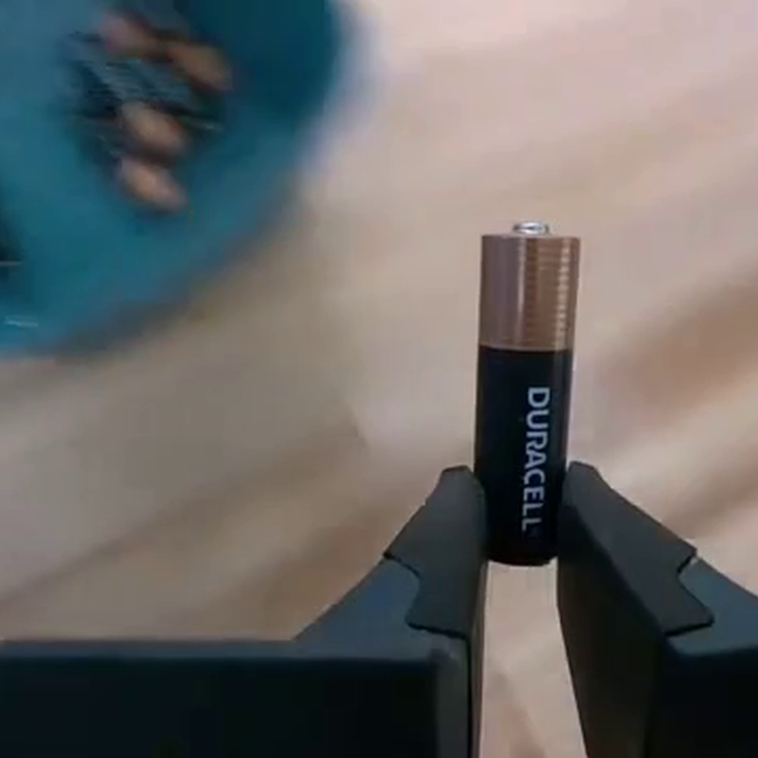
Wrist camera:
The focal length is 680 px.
<question>Measure the black-and-copper AA battery at <531, 260> for me, longest side.</question>
<answer>Probably 0.05 m.</answer>
<question>What distance separates the black-and-copper AA battery at <531, 260> from the camera?</question>
<answer>I'd estimate 0.10 m.</answer>
